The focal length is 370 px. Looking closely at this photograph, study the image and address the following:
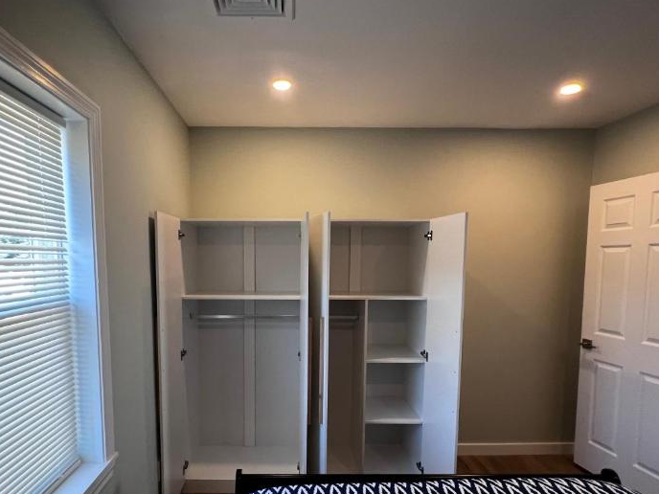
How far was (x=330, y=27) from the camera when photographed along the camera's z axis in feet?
5.54

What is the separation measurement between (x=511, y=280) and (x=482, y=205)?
0.62 metres

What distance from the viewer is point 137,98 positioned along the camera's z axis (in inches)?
72.0

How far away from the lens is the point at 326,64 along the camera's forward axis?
1.99m

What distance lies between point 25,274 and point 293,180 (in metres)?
2.00

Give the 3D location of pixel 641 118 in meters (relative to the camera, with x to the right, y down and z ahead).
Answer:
(2.02, -0.81, 2.83)

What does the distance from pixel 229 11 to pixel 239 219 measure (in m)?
1.16

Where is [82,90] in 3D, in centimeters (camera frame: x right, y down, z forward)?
(-92, -57, 134)

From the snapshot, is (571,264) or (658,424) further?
(571,264)

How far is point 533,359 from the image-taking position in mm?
3024

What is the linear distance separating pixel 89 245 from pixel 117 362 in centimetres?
53

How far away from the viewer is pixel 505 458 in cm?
292

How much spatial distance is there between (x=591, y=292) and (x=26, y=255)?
11.0 feet

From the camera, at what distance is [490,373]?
9.76ft

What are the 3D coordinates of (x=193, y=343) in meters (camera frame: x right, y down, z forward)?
(-1.01, 0.72, 2.52)

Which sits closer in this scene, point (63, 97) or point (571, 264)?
point (63, 97)

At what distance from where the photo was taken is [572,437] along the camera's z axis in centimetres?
305

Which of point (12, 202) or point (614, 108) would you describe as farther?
point (614, 108)

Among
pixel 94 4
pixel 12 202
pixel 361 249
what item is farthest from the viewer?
pixel 361 249

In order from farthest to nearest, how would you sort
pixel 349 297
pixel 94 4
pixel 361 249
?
pixel 361 249, pixel 349 297, pixel 94 4

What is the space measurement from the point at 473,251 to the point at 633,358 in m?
1.18

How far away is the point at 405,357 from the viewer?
2.53 m

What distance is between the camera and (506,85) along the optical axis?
234 cm
